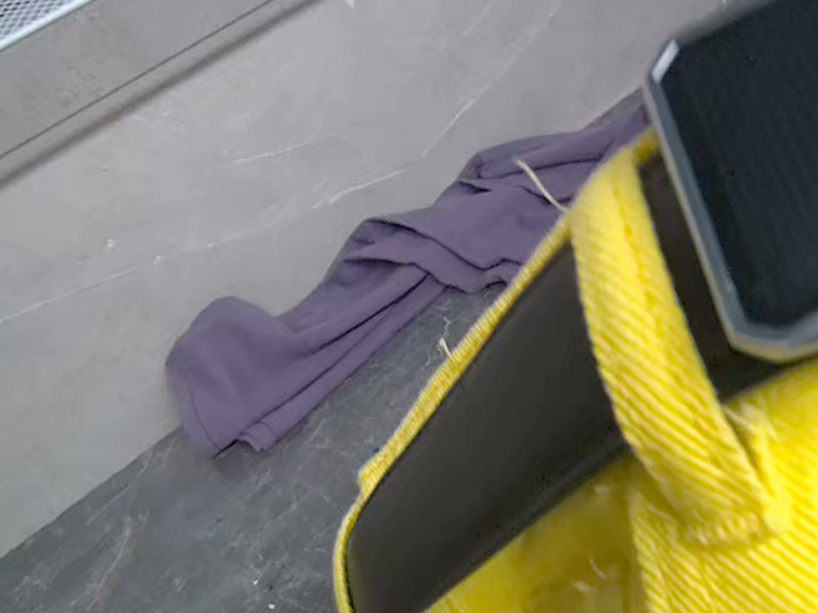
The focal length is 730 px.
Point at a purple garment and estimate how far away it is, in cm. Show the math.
Pixel: (252, 363)
Edge pixels: (181, 417), (604, 122)
Apparent size = √((604 − 181)² + (417 − 122)²) = 516 px
Physical size ≈ 43.5 cm
Distance from the camera = focal length × physical size / apparent size = 730 × 43.5 / 516 = 61.5 cm
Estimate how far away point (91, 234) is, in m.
0.529
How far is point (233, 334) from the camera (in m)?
0.567
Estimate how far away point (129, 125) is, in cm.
51.7
